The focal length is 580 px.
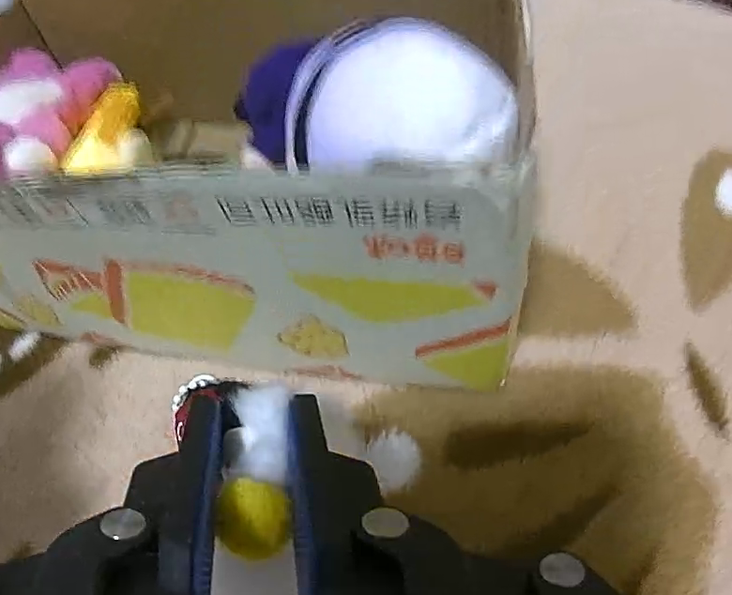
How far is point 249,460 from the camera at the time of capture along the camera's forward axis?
103mm

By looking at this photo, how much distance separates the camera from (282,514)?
0.100 m

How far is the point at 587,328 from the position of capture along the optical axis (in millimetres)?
209

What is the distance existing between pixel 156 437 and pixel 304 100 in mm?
139

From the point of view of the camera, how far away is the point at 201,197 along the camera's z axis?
0.431 feet

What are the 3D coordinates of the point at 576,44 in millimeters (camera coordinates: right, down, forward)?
(137, -151, 319)

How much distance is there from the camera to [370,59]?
0.145 m

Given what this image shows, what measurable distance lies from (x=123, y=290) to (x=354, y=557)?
14.2 cm

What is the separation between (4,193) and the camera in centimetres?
14.2

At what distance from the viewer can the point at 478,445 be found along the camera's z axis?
19.2 centimetres

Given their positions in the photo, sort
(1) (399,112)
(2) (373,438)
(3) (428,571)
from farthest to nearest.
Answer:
(2) (373,438)
(1) (399,112)
(3) (428,571)

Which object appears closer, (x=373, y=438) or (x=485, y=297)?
(x=485, y=297)

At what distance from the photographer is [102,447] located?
0.689ft

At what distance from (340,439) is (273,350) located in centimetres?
4.0

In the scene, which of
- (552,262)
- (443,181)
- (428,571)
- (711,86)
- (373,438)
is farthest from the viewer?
(711,86)

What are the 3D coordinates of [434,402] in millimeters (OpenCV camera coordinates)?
(25, 37, 205)

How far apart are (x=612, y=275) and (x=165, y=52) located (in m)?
0.234

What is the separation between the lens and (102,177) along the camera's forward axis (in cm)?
13.0

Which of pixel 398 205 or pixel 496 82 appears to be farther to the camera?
pixel 496 82

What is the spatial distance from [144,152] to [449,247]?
12.4 centimetres

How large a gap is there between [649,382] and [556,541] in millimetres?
66

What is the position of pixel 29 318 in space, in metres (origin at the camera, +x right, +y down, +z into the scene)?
(-0.151, 0.011, 0.232)
